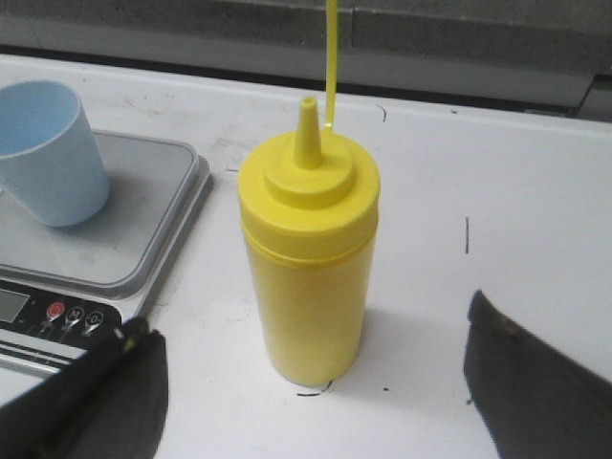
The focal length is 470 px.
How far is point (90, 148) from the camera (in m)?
0.316
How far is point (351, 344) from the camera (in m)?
0.285
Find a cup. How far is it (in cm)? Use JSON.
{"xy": [52, 167], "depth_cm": 29.2}
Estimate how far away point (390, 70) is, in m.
0.467
